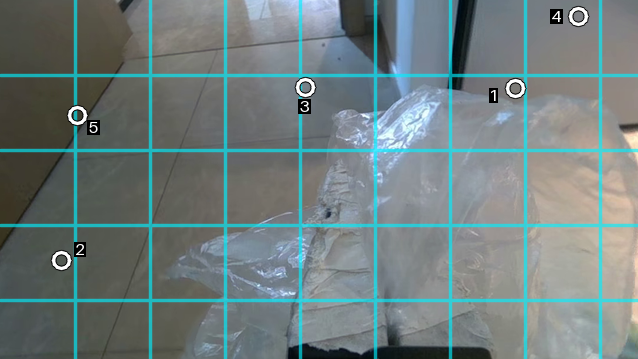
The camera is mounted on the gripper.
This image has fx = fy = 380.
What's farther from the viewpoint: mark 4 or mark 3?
Mark 3.
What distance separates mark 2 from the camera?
About 97.2 cm.
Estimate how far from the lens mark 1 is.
About 92.7 cm.
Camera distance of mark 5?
About 134.7 cm.
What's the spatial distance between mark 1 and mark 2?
About 121.9 cm.
